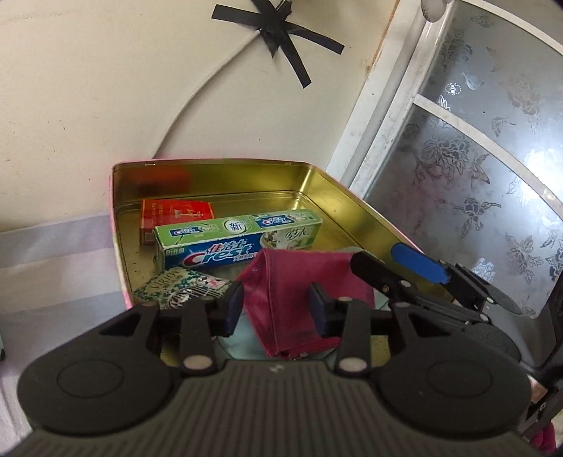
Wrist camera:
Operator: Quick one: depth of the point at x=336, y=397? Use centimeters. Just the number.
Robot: 4.7
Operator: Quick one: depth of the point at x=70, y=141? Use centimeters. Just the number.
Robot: 19.9
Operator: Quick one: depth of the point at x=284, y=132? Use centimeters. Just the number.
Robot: 39.6
